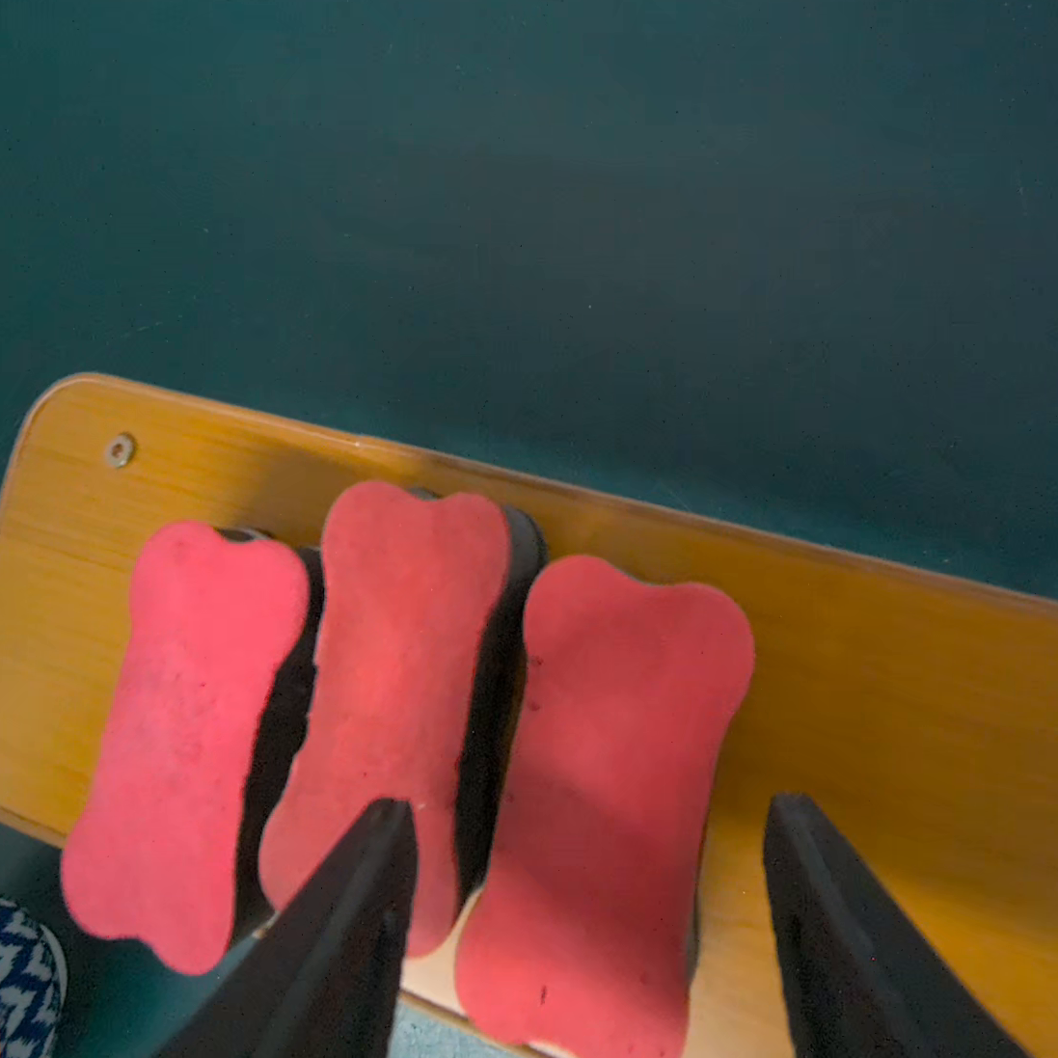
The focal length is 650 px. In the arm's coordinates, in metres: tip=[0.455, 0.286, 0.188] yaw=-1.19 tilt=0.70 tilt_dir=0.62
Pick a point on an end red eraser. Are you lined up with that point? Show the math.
End red eraser: pixel (613, 743)
Where the gripper would land, going straight down: (604, 840)
Error right in the image ≈ 0.002 m
Error up in the image ≈ 0.013 m
Image right, in the arm's axes = (cos(yaw), sin(yaw)) = (cos(-1.19), sin(-1.19)) = (0.372, -0.928)
Image up, in the arm's axes = (-sin(yaw), cos(yaw)) = (0.928, 0.372)
Move = error right * image right + error up * image up = 0.002 * (0.372, -0.928) + 0.013 * (0.928, 0.372) = (0.013, 0.003) m
Target = tip + move = (0.455, 0.286) + (0.013, 0.003) = (0.468, 0.289) m
Length of the move = sqrt(0.013^2 + 0.003^2) = 0.013 m
Lined up (within 0.02 m)? 0.013 < 0.02, so yes
